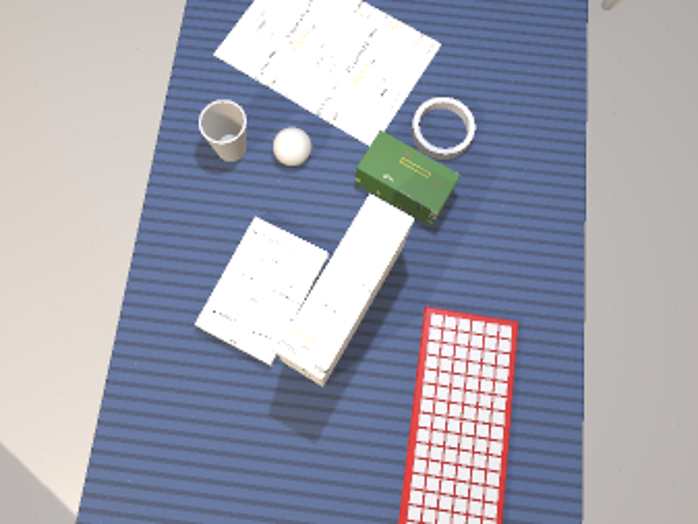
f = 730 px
direct distance the ball located at [293, 146]–point [367, 90]:
16.9 centimeters
point [452, 154] z distance from camera:
108.2 centimeters
point [400, 69] to the keyboard located at [458, 433] dist:
54.5 centimeters
the cup located at [224, 127] depth value:
107.2 centimeters
distance from camera to the keyboard located at [458, 433]:
100.4 centimeters
camera depth of point [367, 90]:
112.0 centimeters
the ball located at [293, 146] depth:
103.9 centimeters
straight-line distance the cup located at [224, 127] to point [291, 299]:
27.6 centimeters
